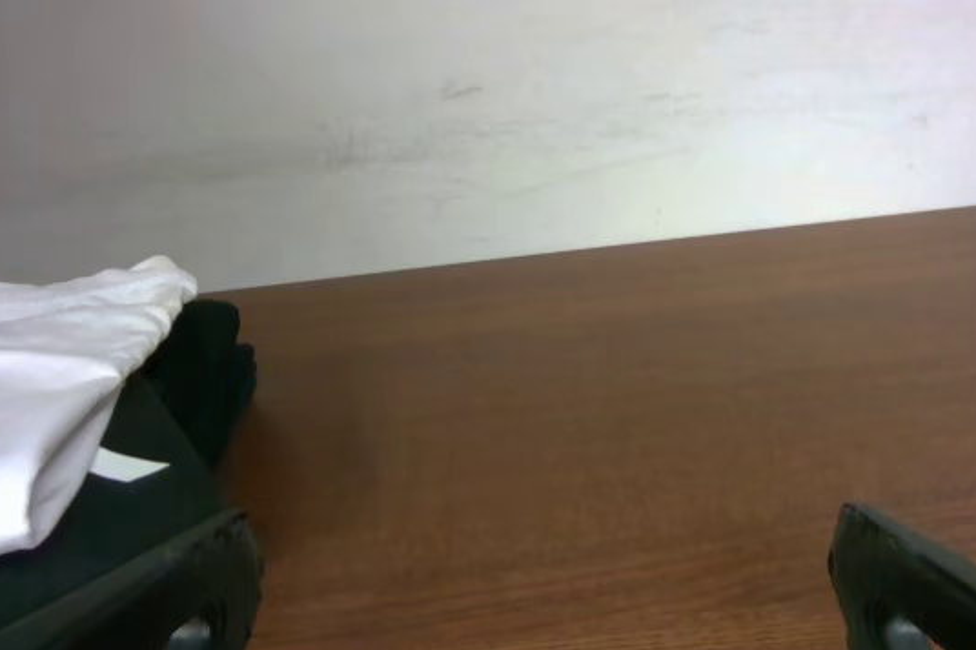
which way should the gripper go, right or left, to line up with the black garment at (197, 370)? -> left
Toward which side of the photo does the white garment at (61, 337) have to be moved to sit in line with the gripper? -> right
